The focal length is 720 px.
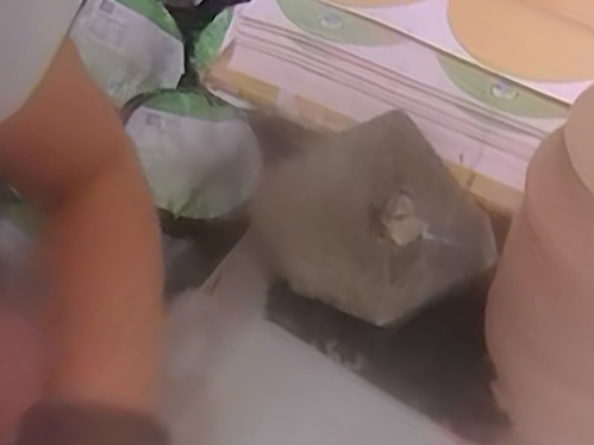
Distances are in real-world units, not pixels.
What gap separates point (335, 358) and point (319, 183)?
135 millimetres

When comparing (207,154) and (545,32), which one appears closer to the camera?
(545,32)

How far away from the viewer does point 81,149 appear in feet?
1.25

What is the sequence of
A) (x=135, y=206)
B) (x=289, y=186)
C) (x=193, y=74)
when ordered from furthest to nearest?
(x=193, y=74)
(x=289, y=186)
(x=135, y=206)

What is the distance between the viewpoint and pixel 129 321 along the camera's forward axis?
404 mm

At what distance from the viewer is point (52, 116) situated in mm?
371

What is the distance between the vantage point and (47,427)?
13.42 inches

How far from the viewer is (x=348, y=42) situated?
60.1 cm

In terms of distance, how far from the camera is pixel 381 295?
19.72 inches

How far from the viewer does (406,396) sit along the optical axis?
482 mm

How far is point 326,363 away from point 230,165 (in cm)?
32.3

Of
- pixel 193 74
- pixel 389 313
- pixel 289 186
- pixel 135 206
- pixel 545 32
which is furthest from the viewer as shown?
pixel 193 74

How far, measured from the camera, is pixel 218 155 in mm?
774

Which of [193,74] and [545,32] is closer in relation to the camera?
[545,32]

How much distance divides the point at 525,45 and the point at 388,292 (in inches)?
11.63

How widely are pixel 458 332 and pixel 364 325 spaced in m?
0.07

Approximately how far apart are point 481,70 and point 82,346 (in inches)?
14.34

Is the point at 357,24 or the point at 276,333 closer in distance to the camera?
the point at 276,333

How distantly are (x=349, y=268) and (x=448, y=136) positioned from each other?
0.488 feet

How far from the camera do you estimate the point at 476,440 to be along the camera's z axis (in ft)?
1.52

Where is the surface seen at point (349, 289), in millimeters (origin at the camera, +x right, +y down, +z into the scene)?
(36, 47, 501)

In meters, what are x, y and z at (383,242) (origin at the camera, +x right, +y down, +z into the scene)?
(0.063, 0.014, 0.519)

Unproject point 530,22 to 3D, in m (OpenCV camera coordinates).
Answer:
(0.207, -0.178, 0.634)
